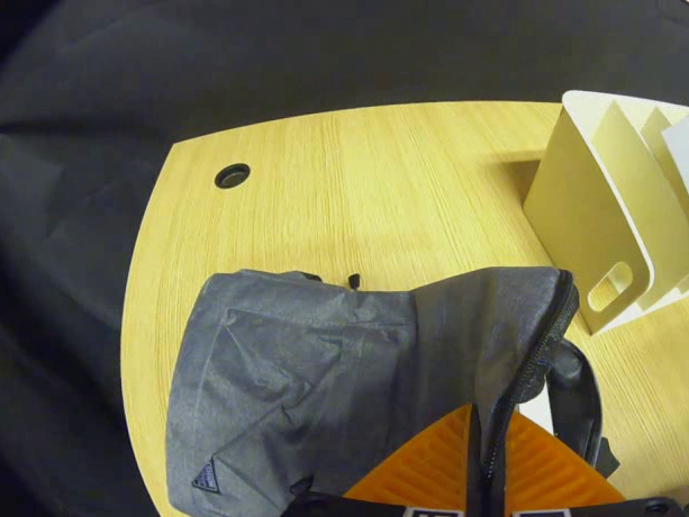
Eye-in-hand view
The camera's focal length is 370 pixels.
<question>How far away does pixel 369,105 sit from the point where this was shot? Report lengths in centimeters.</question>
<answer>~62.0cm</answer>
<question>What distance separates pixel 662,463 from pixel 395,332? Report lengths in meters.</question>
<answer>~0.356m</answer>
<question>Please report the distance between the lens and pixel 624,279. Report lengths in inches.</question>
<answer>~11.4in</answer>
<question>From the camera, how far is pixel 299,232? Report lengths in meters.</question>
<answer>~0.475m</answer>
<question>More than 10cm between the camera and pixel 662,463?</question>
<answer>yes</answer>
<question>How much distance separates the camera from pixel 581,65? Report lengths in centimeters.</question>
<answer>~49.7cm</answer>
